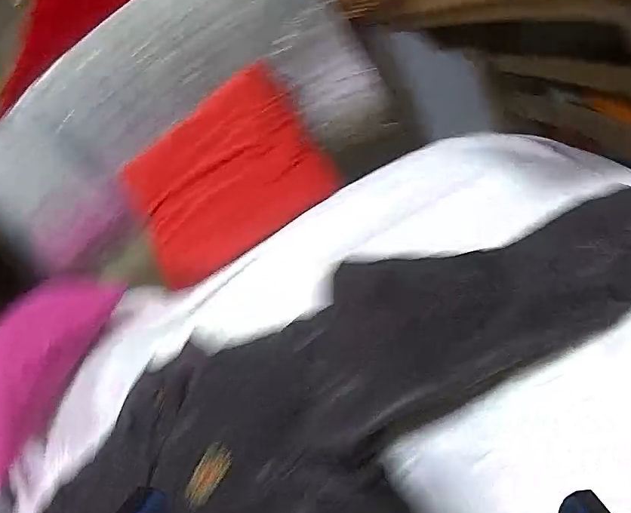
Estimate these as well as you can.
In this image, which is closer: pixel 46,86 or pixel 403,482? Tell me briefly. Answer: Pixel 403,482 is nearer the lens.
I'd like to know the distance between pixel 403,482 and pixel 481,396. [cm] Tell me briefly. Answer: roughly 8 cm
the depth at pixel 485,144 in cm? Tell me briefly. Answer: Approximately 66 cm.
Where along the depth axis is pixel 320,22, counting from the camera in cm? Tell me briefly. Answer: Approximately 94 cm.
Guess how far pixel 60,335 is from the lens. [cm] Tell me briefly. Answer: I'd estimate 67 cm.
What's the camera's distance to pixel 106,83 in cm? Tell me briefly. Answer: The camera is 95 cm from pixel 106,83.
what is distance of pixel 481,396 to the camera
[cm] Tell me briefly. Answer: Approximately 31 cm.
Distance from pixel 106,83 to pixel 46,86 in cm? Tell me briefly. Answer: ~15 cm
